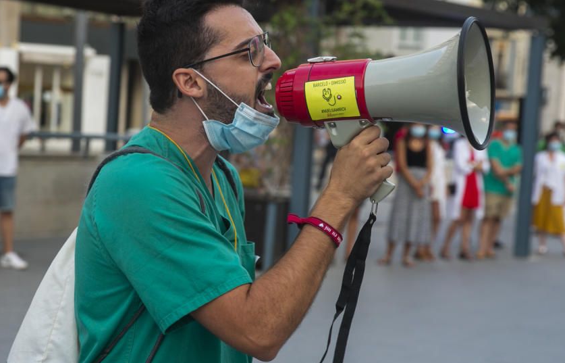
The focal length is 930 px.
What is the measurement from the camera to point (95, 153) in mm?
12683

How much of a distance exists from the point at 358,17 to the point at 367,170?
8.17 meters

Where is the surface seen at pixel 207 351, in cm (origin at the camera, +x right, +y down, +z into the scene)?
(-17, 38, 208)

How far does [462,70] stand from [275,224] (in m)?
7.61

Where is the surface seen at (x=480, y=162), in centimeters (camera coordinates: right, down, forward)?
(253, -24, 1177)

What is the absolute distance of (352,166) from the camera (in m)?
2.15

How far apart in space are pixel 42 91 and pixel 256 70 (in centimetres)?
3054

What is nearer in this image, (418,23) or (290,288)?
(290,288)

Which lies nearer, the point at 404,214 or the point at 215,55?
the point at 215,55

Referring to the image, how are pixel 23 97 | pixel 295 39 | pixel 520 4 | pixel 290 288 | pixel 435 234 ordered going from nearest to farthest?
pixel 290 288, pixel 295 39, pixel 435 234, pixel 520 4, pixel 23 97

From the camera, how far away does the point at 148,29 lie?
2.18 meters

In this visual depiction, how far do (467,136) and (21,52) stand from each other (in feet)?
98.3

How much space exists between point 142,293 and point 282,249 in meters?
7.85

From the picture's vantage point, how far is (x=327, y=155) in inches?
808

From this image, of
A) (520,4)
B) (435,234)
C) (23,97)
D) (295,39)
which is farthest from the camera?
(23,97)

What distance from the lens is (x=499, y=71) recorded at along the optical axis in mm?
50844

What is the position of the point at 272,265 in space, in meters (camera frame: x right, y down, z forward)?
(-0.02, 0.18, 2.03)

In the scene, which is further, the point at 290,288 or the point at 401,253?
the point at 401,253

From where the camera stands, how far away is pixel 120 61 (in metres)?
13.9

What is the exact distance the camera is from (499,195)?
12.1m

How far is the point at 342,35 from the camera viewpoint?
35.1ft

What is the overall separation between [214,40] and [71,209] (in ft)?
31.9

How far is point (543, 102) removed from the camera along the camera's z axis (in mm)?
15308
